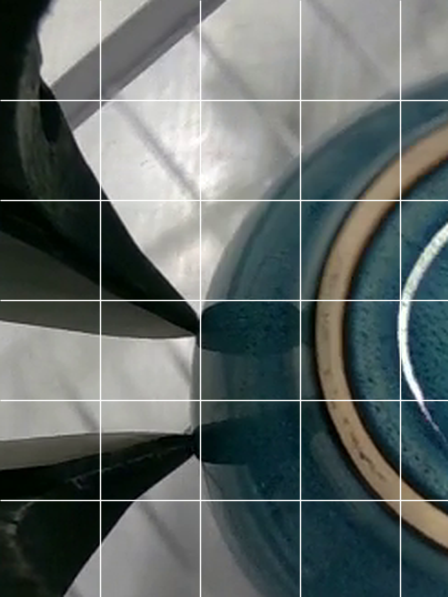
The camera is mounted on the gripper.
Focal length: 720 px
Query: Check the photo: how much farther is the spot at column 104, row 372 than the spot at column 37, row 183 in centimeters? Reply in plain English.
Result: With the spot at column 37, row 183 set to zero depth, the spot at column 104, row 372 sits at 14.3 cm.
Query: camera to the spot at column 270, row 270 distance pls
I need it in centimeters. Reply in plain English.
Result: The distance from the camera to the spot at column 270, row 270 is 13.8 cm.
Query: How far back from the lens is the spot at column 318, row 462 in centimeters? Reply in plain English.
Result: From where the picture was taken, the spot at column 318, row 462 is about 12.2 cm away.
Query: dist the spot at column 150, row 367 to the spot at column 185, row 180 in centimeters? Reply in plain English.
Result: The spot at column 150, row 367 and the spot at column 185, row 180 sit about 5.8 cm from each other.
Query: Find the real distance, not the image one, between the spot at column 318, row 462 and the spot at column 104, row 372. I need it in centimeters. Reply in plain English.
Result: As the crow flies, the spot at column 318, row 462 to the spot at column 104, row 372 is 10.7 cm.
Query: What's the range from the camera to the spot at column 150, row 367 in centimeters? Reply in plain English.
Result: The spot at column 150, row 367 is at a depth of 21.3 cm.
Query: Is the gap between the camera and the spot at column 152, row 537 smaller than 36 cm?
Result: Yes
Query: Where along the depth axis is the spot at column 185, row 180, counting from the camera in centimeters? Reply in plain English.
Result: The spot at column 185, row 180 is at a depth of 22.7 cm.
